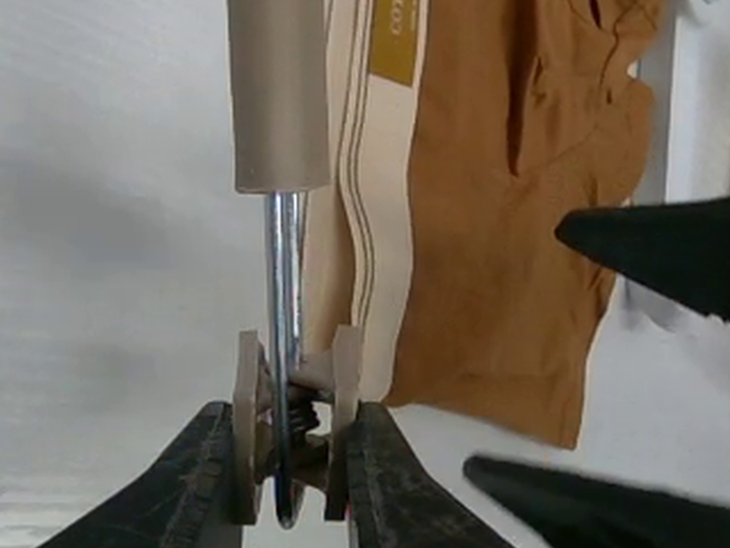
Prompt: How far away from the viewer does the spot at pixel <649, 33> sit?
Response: 0.461 m

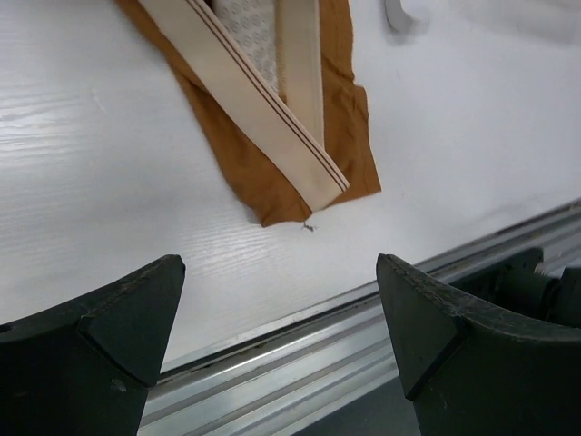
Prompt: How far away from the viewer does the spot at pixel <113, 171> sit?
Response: 0.225 m

